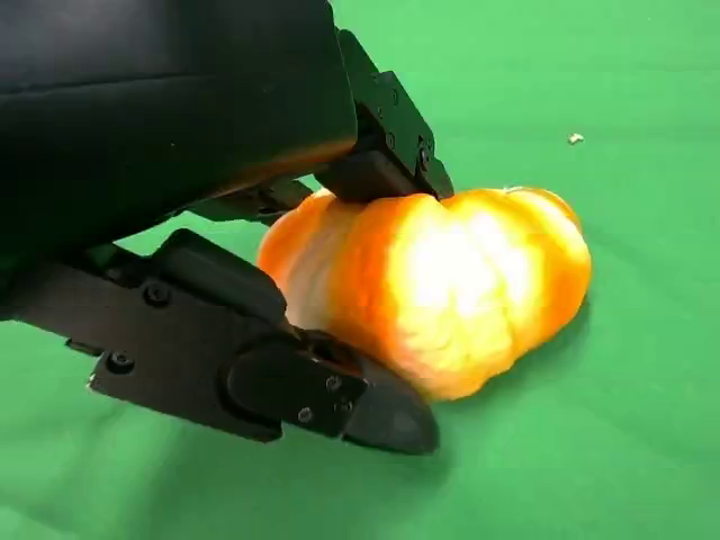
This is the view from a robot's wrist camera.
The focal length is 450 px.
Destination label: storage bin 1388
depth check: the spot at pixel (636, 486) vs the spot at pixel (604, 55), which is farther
My answer is the spot at pixel (604, 55).

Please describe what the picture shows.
A black robotic gripper is closed around a brightly lit, orange-and-white object resembling a loaf of bread on a green surface.

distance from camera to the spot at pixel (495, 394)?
Maybe 5.2 inches.

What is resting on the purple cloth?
The cloth is green, not purple; a bread-like item rests on it.

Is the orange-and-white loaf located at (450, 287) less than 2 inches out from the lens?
No

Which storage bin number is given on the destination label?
The destination label gives storage bin 1388.

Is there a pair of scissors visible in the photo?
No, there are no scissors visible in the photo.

